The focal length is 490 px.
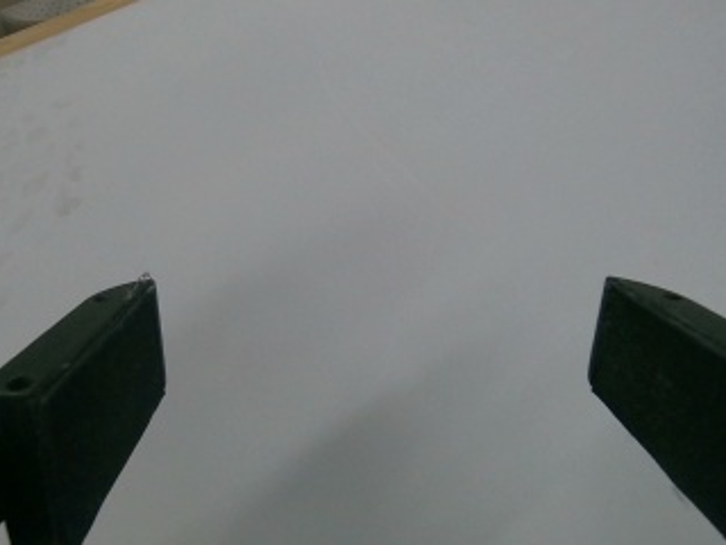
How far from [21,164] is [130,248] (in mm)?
100

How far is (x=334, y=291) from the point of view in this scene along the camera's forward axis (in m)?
0.178

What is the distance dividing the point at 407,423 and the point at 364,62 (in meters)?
0.197

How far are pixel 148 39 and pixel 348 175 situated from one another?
193 mm

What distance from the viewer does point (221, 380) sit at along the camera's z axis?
0.526 feet

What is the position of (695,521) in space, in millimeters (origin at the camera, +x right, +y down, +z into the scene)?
(82, 62, 129)

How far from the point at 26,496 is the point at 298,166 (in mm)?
179

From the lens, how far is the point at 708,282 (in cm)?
16.9

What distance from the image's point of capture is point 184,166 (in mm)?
227

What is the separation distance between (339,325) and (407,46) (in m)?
0.177

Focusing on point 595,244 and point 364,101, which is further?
point 364,101

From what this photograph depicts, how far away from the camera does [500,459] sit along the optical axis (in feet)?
0.460

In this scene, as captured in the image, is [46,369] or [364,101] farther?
[364,101]

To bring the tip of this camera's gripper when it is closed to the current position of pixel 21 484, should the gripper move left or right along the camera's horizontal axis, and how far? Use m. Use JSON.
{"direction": "left", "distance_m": 0.043}

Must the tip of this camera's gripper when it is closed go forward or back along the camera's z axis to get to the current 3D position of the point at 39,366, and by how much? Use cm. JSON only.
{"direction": "back", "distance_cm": 5.1}

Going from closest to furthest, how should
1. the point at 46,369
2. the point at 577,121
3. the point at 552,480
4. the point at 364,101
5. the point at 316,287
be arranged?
the point at 46,369 → the point at 552,480 → the point at 316,287 → the point at 577,121 → the point at 364,101

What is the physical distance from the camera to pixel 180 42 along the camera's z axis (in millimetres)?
300

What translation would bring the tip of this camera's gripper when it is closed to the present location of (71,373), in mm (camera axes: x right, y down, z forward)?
(-39, 6, -51)

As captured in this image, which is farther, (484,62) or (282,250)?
(484,62)

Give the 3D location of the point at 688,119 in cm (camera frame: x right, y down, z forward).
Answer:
(13.6, -6.4, 21.7)

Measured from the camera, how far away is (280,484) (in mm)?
139

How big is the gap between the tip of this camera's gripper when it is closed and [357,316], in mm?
58

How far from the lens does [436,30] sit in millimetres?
278

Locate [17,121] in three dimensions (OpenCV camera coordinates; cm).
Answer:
(-19.7, -8.6, 26.3)

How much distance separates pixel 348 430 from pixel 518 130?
0.151m

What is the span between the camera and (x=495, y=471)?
13.8cm

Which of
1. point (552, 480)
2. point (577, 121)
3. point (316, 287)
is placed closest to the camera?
point (552, 480)
